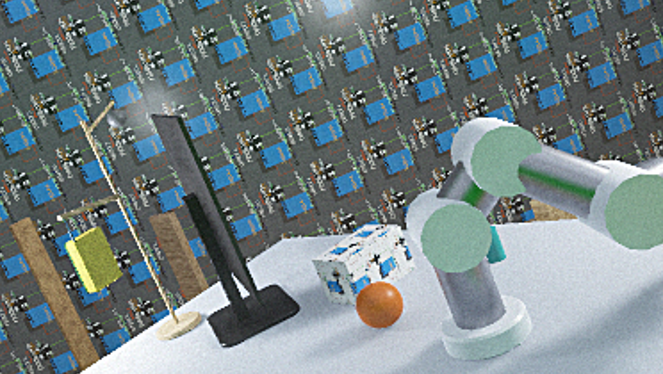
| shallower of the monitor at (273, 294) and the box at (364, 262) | box |
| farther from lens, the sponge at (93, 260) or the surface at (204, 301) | surface at (204, 301) |
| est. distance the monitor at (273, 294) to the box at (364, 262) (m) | 0.29 |
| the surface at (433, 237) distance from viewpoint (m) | 1.00 |
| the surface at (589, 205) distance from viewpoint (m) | 0.96 |
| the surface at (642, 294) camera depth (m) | 1.05 |
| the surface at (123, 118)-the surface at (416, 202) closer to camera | surface at (416, 202) |
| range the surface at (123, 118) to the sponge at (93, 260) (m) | 0.32 |
